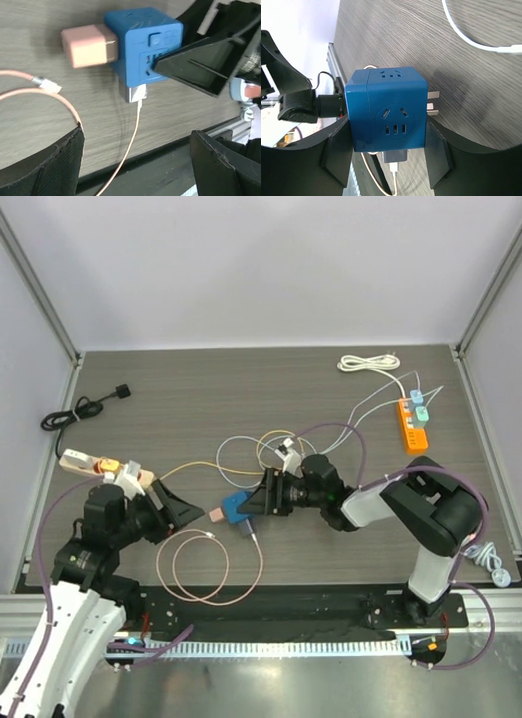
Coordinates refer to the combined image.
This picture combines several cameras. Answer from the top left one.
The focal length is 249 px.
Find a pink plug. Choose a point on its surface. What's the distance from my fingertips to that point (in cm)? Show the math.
Where the fingertips would meet: pixel (138, 129), depth ≈ 14.9 cm
Pink plug: pixel (85, 46), depth ≈ 21.1 cm
Ahead = object depth - fingertip depth = 21.1 - 14.9 = 6.2 cm
Right of the fingertips ≈ -4.7 cm
Down from the fingertips ≈ -6.3 cm
Straight-line distance = sqrt(ahead^2 + right^2 + down^2) = sqrt(6.2^2 + (-4.7)^2 + (-6.3)^2) = 10.0 cm
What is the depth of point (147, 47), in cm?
22.4
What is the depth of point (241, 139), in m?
0.788
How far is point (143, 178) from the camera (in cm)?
39.3
